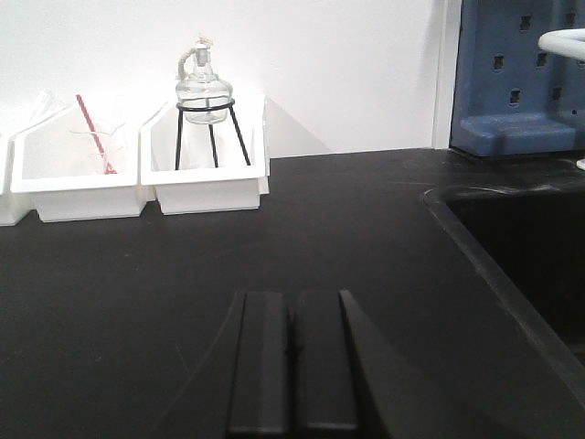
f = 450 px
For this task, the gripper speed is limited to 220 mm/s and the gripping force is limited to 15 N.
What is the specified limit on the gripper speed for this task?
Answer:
The gripper speed is limited to 220 mm/s.
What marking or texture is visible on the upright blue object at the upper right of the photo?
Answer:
The upright blue object has several small, dark slots or holes in its surface.
farther from camera: the dark sink at x=512, y=248 or the blue panel at x=521, y=74?
Answer:
the blue panel
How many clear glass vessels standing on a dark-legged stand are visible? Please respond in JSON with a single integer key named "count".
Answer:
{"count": 1}
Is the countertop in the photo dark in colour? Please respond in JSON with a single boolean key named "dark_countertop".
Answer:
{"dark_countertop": true}
